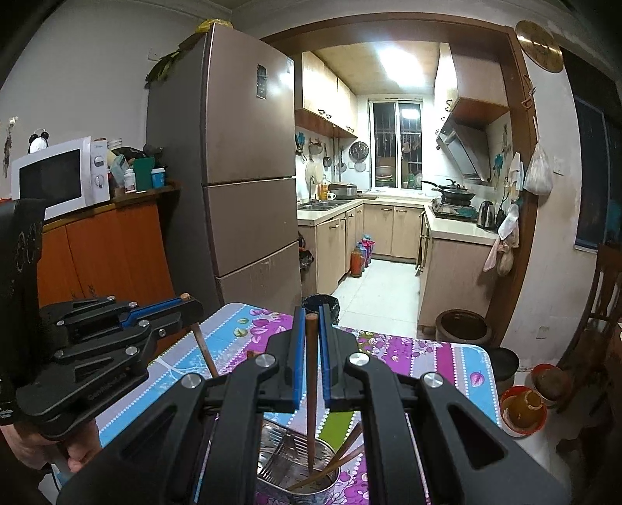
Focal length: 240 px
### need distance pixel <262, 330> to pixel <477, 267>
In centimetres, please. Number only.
136.7

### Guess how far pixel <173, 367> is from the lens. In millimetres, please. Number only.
446

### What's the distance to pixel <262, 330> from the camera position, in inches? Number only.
23.7

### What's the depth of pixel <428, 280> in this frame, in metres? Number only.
1.449

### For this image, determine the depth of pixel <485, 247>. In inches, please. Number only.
47.3

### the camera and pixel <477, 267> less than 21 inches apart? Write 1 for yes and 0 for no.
0

